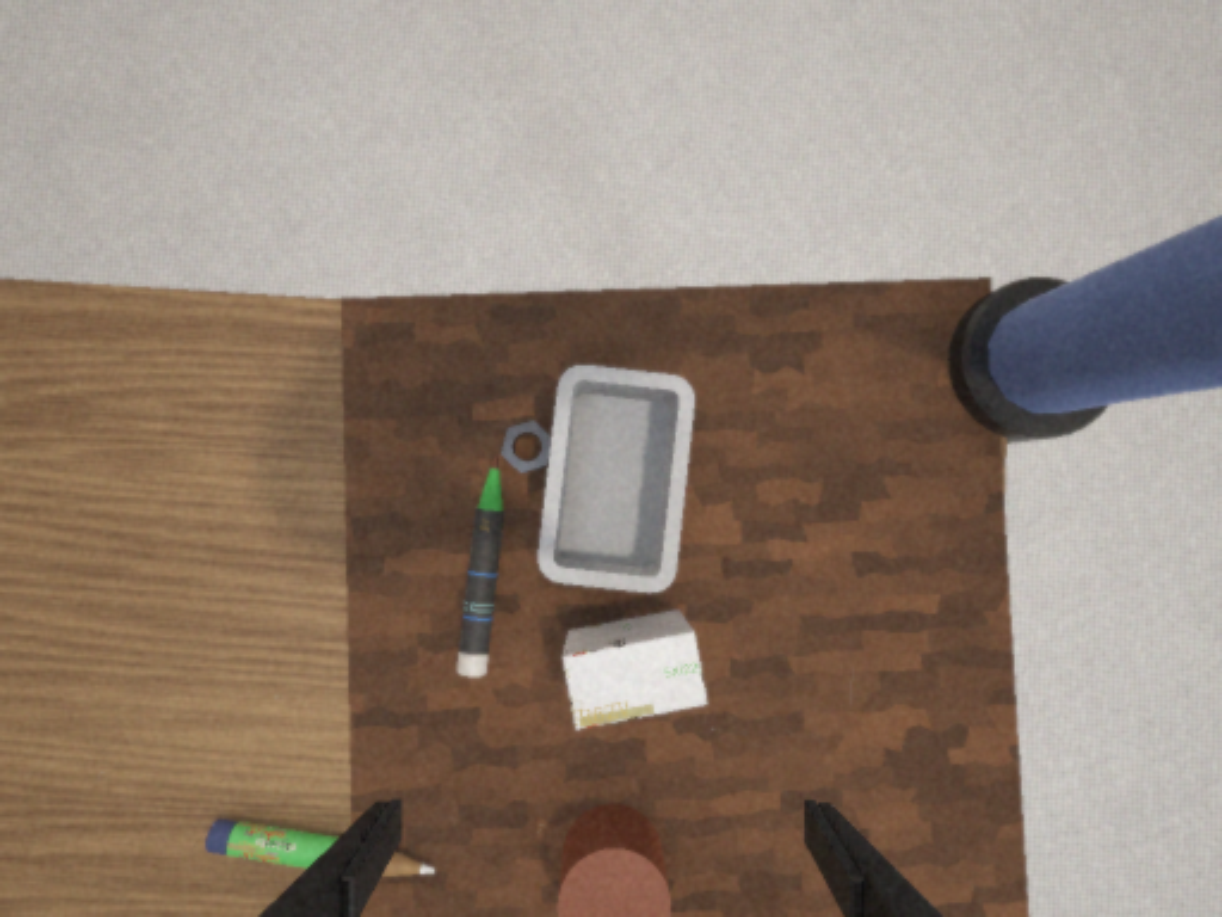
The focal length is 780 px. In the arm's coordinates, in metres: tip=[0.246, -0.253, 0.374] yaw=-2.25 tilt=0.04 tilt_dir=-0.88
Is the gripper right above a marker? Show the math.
Marker: pixel (483, 579)
Spot straight below the gripper: (600, 598)
Offset right in the image ≈ -0.063 m
Offset up in the image ≈ 0.012 m
Image right, in the arm's axes = (cos(yaw), sin(yaw)) = (cos(-2.25), sin(-2.25)) = (-0.628, -0.778)
Image up, in the arm's axes = (-sin(yaw), cos(yaw)) = (0.778, -0.628)
Move = offset right * image right + offset up * image up = -0.063 * (-0.628, -0.778) + 0.012 * (0.778, -0.628) = (0.049, 0.041) m
New position = tip + move = (0.246, -0.253) + (0.049, 0.041) = (0.295, -0.212) m
Length of the move = sqrt(0.049^2 + 0.041^2) = 0.064 m
Lined up (within 0.02 m)? 0.064 >= 0.02, so no
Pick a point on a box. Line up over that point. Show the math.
Box: pixel (633, 669)
Spot straight below the gripper: (600, 598)
Offset right in the image ≈ 0.016 m
Offset up in the image ≈ -0.023 m
Image right, in the arm's axes = (cos(yaw), sin(yaw)) = (cos(-2.25), sin(-2.25)) = (-0.628, -0.778)
Image up, in the arm's axes = (-sin(yaw), cos(yaw)) = (0.778, -0.628)
Move = offset right * image right + offset up * image up = 0.016 * (-0.628, -0.778) + (-0.023) * (0.778, -0.628) = (-0.028, 0.002) m
New position = tip + move = (0.246, -0.253) + (-0.028, 0.002) = (0.218, -0.251) m
Length of the move = sqrt((-0.028)^2 + 0.002^2) = 0.028 m
Lined up before moving (within 0.02 m)? 0.028 >= 0.02, so no
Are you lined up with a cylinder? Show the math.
Cylinder: pixel (612, 865)
Spot straight below the gripper: (600, 598)
Offset right in the image ≈ 0.006 m
Offset up in the image ≈ -0.121 m
Image right, in the arm's axes = (cos(yaw), sin(yaw)) = (cos(-2.25), sin(-2.25)) = (-0.628, -0.778)
Image up, in the arm's axes = (-sin(yaw), cos(yaw)) = (0.778, -0.628)
Move = offset right * image right + offset up * image up = 0.006 * (-0.628, -0.778) + (-0.121) * (0.778, -0.628) = (-0.098, 0.071) m
New position = tip + move = (0.246, -0.253) + (-0.098, 0.071) = (0.148, -0.182) m
Length of the move = sqrt((-0.098)^2 + 0.071^2) = 0.121 m
Lined up (within 0.02 m)? 0.121 >= 0.02, so no
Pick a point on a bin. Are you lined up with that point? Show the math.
Bin: pixel (616, 478)
Spot straight below the gripper: (600, 598)
Offset right in the image ≈ 0.009 m
Offset up in the image ≈ 0.067 m
Image right, in the arm's axes = (cos(yaw), sin(yaw)) = (cos(-2.25), sin(-2.25)) = (-0.628, -0.778)
Image up, in the arm's axes = (-sin(yaw), cos(yaw)) = (0.778, -0.628)
Move = offset right * image right + offset up * image up = 0.009 * (-0.628, -0.778) + 0.067 * (0.778, -0.628) = (0.046, -0.049) m
New position = tip + move = (0.246, -0.253) + (0.046, -0.049) = (0.292, -0.302) m
Length of the move = sqrt(0.046^2 + (-0.049)^2) = 0.067 m
Lined up (within 0.02 m)? 0.067 >= 0.02, so no
